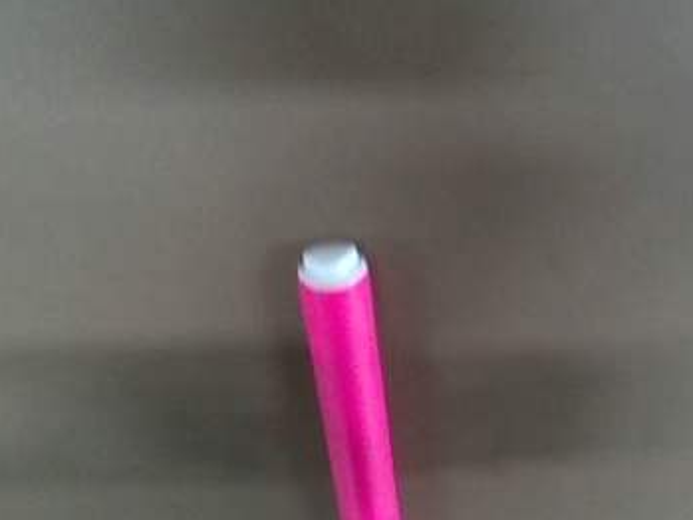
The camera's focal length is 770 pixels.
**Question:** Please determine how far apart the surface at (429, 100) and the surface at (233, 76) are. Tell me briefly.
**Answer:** approx 4 centimetres

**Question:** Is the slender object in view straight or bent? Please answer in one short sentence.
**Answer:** The slender object is straight.

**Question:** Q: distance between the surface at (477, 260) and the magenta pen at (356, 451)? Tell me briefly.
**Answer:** It comes to 6 centimetres.

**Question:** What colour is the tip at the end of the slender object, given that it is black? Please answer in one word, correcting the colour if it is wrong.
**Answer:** White

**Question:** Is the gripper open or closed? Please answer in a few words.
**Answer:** No gripper is visible.

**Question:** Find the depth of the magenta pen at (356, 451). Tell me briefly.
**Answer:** Its depth is about 19 centimetres.

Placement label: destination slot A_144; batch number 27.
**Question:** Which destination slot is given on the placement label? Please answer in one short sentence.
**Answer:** The destination slot is A_144.

